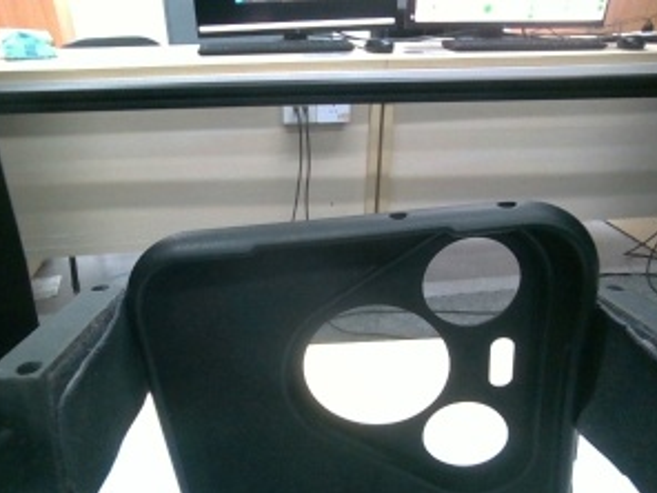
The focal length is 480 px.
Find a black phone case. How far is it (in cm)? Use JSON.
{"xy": [287, 469], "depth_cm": 9.2}
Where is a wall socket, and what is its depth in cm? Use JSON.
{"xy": [327, 116], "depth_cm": 125.1}
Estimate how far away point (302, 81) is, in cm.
86.7
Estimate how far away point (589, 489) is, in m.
0.230
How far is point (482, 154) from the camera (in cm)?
137.5
